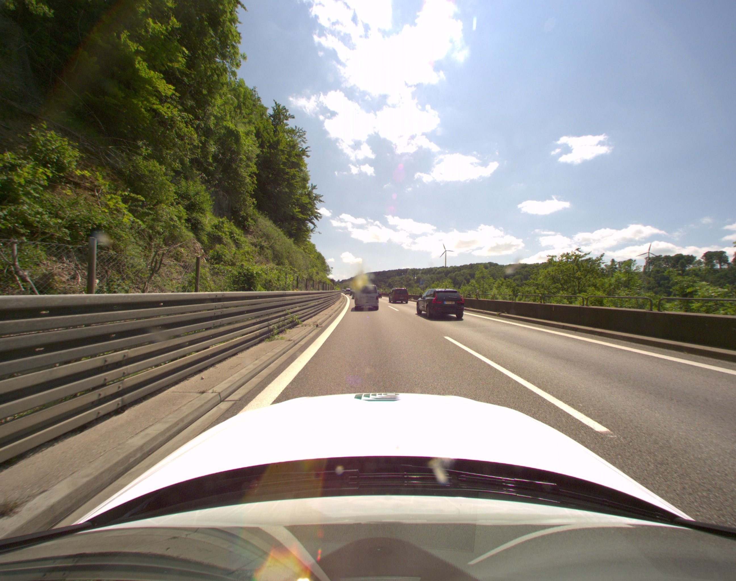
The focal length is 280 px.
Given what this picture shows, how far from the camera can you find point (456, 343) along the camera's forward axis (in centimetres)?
769

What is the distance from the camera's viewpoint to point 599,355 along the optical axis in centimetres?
623

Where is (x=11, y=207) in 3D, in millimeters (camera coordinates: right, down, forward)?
(-8309, -1854, 6329)

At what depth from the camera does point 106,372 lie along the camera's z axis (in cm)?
300

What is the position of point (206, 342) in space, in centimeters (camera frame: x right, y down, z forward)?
(-294, 93, 486)

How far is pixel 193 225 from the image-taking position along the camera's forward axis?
1417 cm

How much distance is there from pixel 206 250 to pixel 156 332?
12075mm

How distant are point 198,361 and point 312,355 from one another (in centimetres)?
236

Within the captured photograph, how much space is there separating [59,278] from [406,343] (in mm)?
8553

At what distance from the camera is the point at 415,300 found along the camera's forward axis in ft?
122

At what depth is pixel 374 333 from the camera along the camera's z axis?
971cm

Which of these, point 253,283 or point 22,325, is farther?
point 253,283

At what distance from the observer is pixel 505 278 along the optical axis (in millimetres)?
38321

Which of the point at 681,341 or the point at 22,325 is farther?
the point at 681,341

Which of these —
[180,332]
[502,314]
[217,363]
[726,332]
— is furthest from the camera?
[502,314]

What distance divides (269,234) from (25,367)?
2224 centimetres

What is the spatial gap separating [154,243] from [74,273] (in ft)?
11.7

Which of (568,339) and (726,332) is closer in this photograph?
(726,332)

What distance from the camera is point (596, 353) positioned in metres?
6.50

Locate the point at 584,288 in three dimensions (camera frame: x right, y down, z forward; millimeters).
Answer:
(17900, -16, 23355)

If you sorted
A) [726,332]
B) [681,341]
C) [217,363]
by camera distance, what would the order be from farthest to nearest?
[681,341]
[726,332]
[217,363]

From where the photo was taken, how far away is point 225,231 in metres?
16.3

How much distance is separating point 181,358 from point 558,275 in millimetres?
26159
